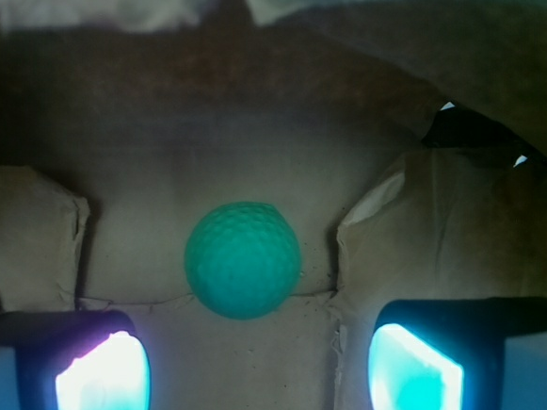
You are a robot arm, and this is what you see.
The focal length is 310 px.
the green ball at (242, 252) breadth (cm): 3.8
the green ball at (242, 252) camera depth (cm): 9.5
